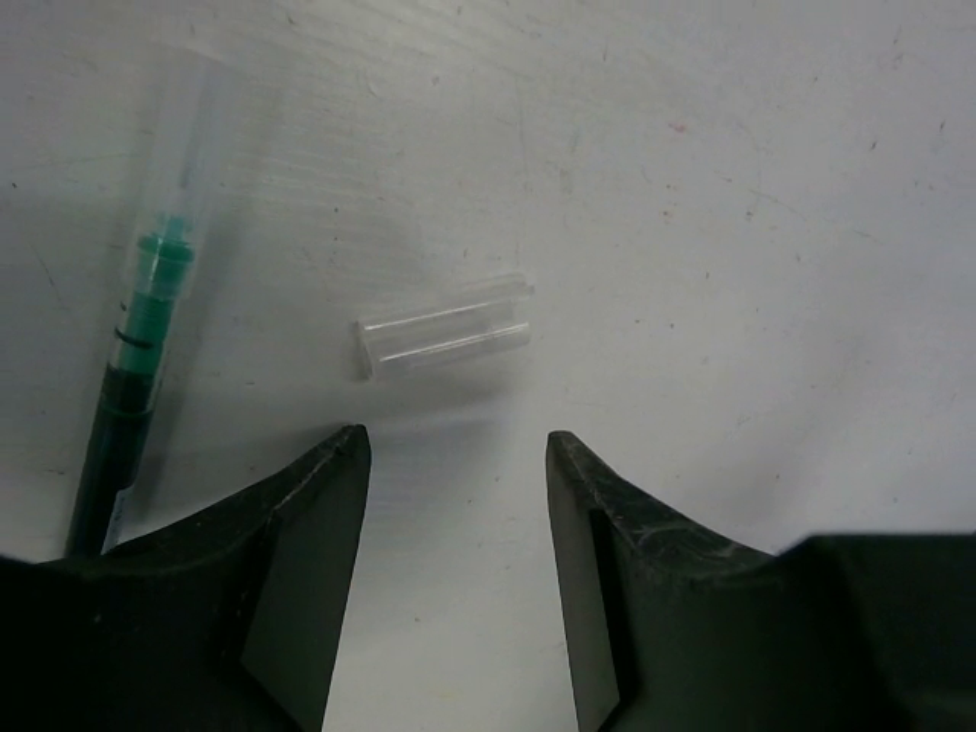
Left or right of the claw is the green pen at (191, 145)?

left

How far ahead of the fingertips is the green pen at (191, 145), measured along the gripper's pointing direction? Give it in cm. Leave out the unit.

1.6

